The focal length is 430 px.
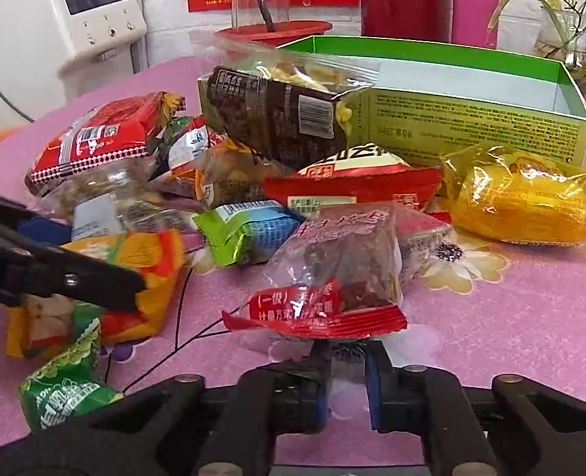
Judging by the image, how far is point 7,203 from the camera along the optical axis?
0.207m

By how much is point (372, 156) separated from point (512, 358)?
116 millimetres

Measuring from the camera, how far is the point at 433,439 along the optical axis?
6.3 cm

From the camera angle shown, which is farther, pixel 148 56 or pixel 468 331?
pixel 148 56

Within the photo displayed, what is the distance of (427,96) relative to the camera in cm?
23.7

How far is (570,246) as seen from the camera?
21.4cm

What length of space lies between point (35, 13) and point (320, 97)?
752 millimetres

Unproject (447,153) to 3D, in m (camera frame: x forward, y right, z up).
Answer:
(0.249, 0.094, 0.052)

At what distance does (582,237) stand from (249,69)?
0.653ft

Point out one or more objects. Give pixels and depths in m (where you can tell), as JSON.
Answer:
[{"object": "green box", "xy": [477, 121], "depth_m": 0.228}, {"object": "red date packet", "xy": [343, 271]}]

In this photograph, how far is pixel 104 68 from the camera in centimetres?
79.2

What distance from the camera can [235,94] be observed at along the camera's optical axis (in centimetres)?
22.9

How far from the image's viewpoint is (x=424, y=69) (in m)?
0.417

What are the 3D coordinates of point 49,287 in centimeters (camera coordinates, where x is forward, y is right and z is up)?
(14.8, -9.5, -1.9)

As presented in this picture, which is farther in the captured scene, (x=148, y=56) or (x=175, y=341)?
(x=148, y=56)

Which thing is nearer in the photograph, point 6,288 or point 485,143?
point 6,288

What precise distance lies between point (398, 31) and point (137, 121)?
0.434 m

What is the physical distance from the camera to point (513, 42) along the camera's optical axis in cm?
59.1
